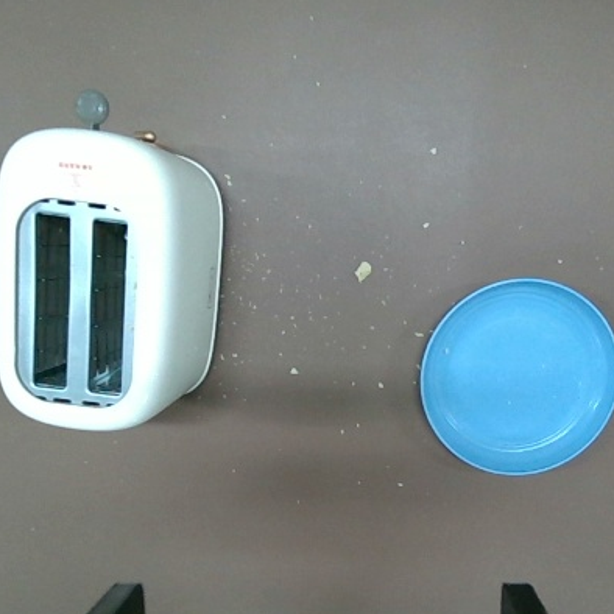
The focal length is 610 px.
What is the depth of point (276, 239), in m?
0.591
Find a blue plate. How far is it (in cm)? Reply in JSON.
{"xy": [522, 360], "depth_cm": 61.2}
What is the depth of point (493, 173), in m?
0.580
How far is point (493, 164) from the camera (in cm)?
57.8
